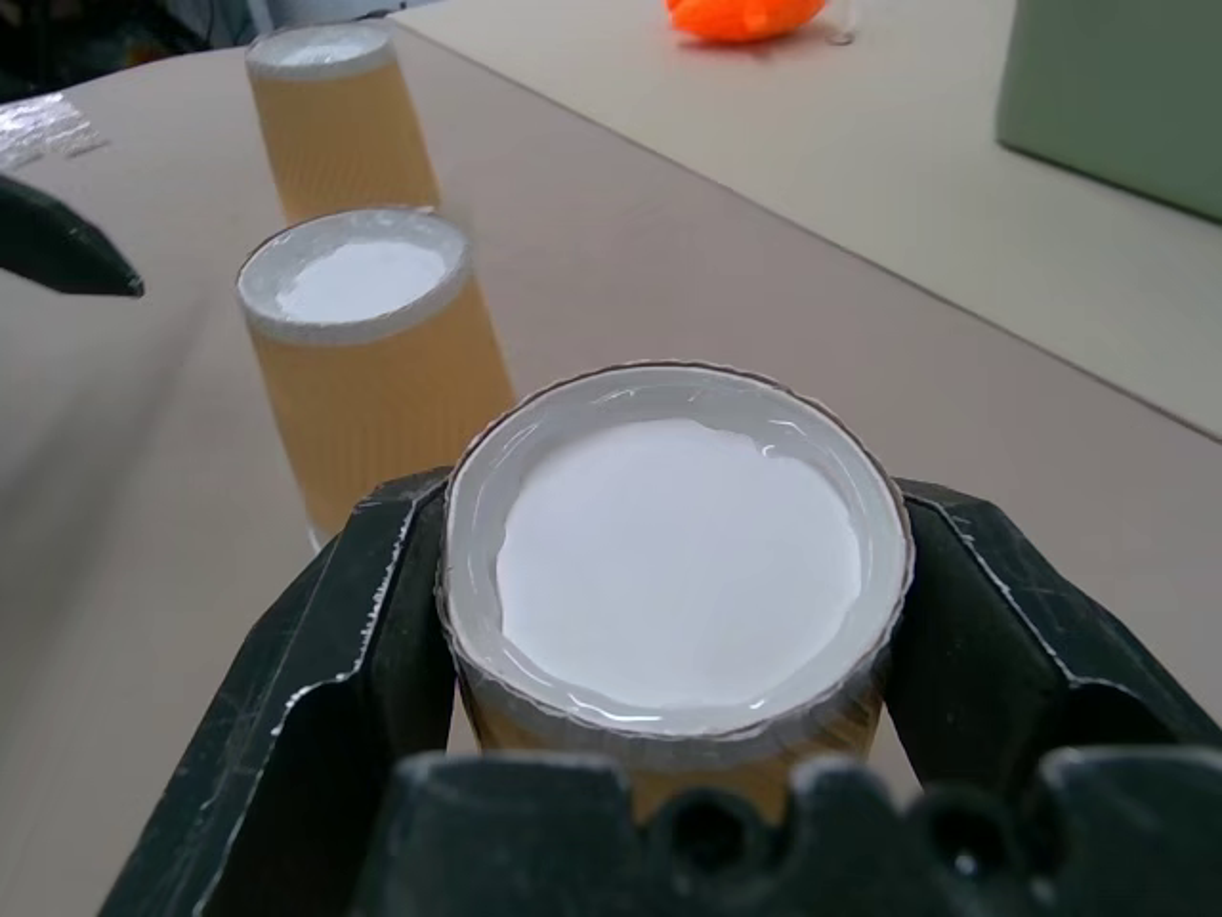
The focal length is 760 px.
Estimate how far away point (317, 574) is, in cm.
6.7
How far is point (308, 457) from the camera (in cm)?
18.9
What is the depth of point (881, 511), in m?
0.08
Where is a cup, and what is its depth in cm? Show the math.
Pixel: (363, 304)
Endpoints: (270, 395), (491, 327)
Span in pixels = sqrt((491 - 270)^2 + (395 - 327)^2) = 231 px
True span: about 5.7 cm
Depth = focal length * true span / span in pixels = 760 * 5.7 / 231 = 18.8 cm
